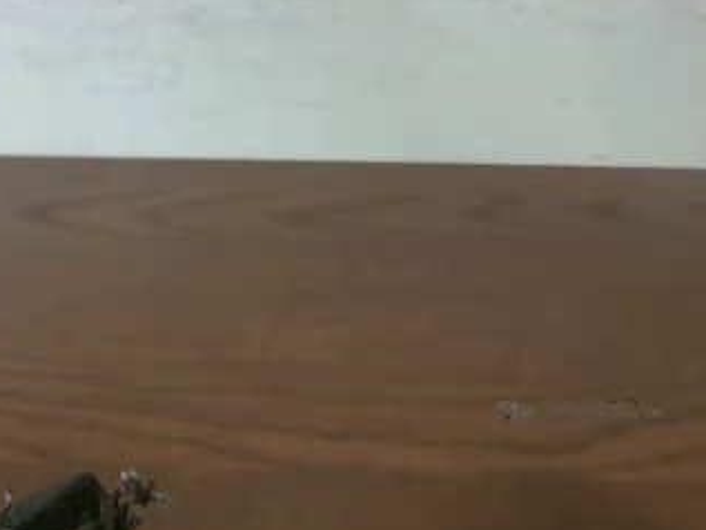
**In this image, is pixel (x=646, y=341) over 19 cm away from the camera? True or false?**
true

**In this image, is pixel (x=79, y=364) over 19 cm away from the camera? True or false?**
true

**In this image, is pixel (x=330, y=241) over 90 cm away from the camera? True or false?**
false

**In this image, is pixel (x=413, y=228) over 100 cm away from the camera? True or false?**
false

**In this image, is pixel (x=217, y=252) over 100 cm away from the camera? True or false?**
false

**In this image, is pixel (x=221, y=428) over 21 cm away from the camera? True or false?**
true

